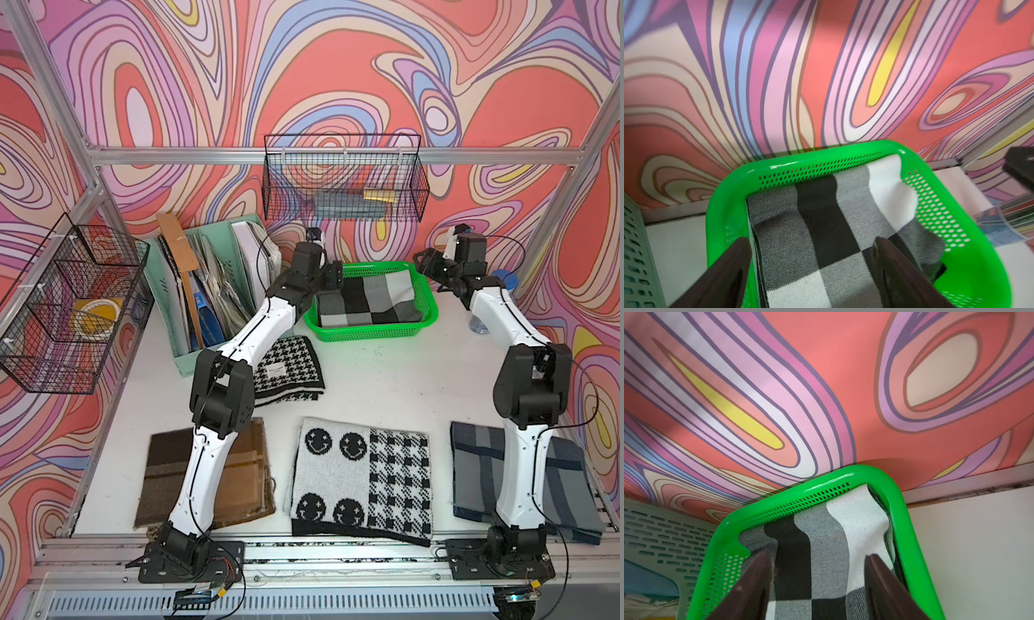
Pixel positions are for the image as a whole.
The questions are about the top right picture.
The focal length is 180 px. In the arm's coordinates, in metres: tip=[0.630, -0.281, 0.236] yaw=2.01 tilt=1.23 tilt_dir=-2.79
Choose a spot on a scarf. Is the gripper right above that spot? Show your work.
Scarf: pixel (820, 216)
Where the gripper would land: (776, 292)
Gap right in the image ≈ 0.062 m
Gap up in the image ≈ 0.098 m
Image right, in the arm's axes = (cos(yaw), sin(yaw)) = (cos(2.01), sin(2.01)) = (-0.425, 0.905)
Image up, in the arm's axes = (-sin(yaw), cos(yaw)) = (-0.905, -0.425)
Move = gap right · image right + gap up · image up = 0.062 · (-0.425, 0.905) + 0.098 · (-0.905, -0.425) = (-0.115, 0.014) m
Goal = tip + move = (0.630, -0.281) + (-0.115, 0.014) = (0.515, -0.267) m
Length of the move = √((-0.115)² + 0.014²) = 0.116 m
Lined up (within 0.02 m)? 0.116 ≥ 0.02, so no
